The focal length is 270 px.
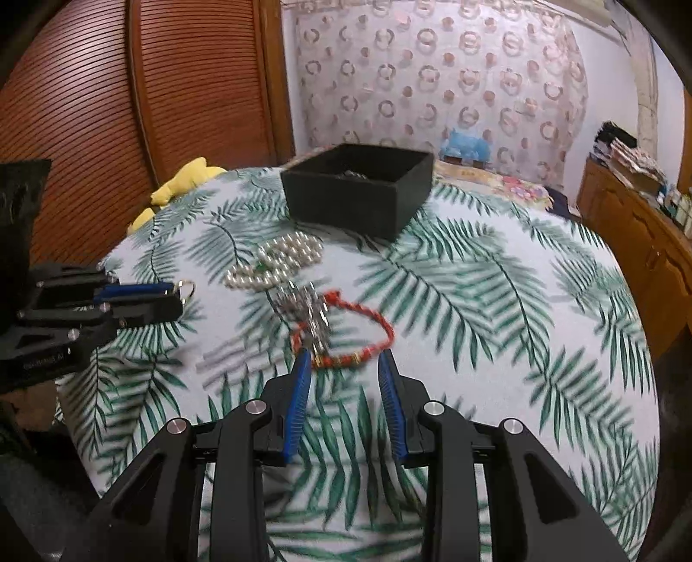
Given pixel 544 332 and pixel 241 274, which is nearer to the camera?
pixel 544 332

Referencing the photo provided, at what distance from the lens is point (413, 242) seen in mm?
239

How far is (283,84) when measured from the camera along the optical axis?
1756mm

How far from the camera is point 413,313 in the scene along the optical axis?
0.180 meters

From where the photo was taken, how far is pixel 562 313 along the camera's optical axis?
0.163m

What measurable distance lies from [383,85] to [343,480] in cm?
226.5

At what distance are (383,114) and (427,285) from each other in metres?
2.110

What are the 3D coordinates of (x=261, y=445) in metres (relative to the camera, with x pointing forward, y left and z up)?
(0.065, 0.024, -0.044)

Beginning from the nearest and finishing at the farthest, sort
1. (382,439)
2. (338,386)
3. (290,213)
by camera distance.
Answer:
(382,439) → (338,386) → (290,213)

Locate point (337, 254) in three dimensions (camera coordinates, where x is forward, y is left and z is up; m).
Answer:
(0.235, 0.006, 0.033)

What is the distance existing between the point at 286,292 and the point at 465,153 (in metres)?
1.989

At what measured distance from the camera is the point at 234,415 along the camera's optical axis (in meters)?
0.072

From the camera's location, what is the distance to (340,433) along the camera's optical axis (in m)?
0.126

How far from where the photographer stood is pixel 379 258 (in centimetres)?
22.6

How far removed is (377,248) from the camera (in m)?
0.236

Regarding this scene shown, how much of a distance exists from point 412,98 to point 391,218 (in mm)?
2013

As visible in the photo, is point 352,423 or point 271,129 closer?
point 352,423
